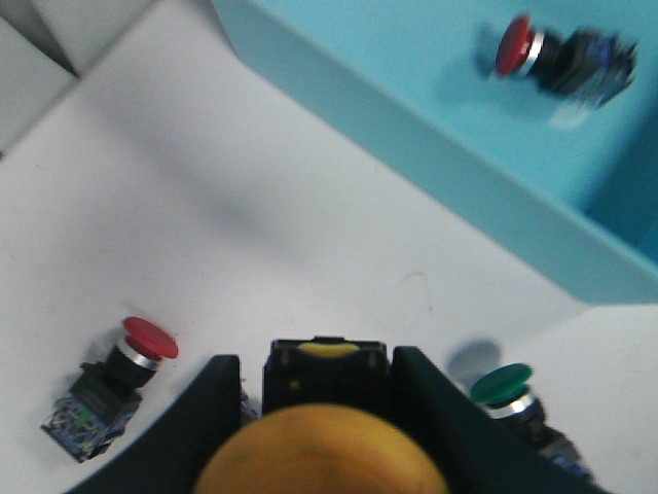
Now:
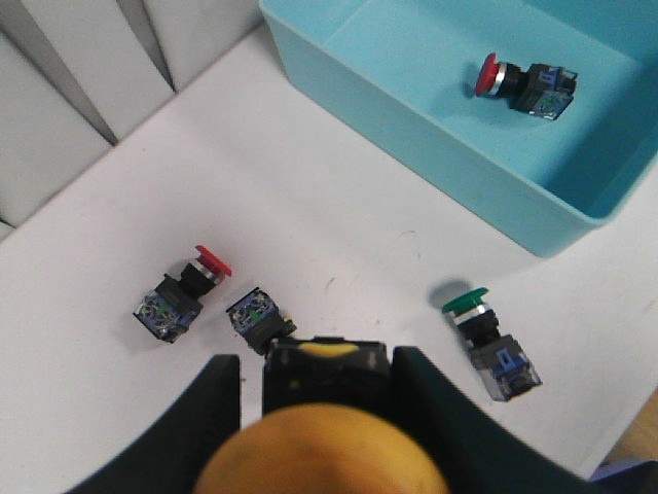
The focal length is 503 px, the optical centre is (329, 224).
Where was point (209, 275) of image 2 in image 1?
[145, 363]
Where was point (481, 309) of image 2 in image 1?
[525, 400]
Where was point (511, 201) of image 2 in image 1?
[567, 250]
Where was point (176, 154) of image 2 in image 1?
[84, 173]
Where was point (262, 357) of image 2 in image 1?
hidden
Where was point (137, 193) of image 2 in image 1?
[33, 235]
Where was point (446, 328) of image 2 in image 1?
hidden
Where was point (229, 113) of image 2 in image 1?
[157, 108]
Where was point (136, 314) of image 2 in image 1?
[47, 427]
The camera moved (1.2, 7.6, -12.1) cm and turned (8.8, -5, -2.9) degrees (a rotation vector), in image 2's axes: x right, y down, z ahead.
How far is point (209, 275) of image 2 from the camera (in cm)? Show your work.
Same point in image 1: (145, 363)
Lens distortion: small
With the camera's turn undone = (145, 363) rotated by (-8.8, 5, 2.9) degrees = (176, 436)
Disparity in y = 436 - 275 = 161 px
Pixels from centre = 436 - 224 = 212 px
Depth = (focal length * move down - pixels from centre * move ahead) / disparity = (503 * 7.6 - 212 * (-12.1)) / 161 = (3822.8 - (-2565.2)) / 161 = 6388 / 161 = 39.7 cm
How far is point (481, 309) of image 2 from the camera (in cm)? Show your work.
Same point in image 1: (525, 400)
Lens distortion: small
With the camera's turn undone = (525, 400) rotated by (-8.8, 5, 2.9) degrees = (582, 514)
Disparity in y = 514 - 309 = 205 px
Pixels from centre = 514 - 224 = 290 px
Depth = (focal length * move down - pixels from centre * move ahead) / disparity = (503 * 7.6 - 290 * (-12.1)) / 205 = (3822.8 - (-3509)) / 205 = 7331.8 / 205 = 35.8 cm
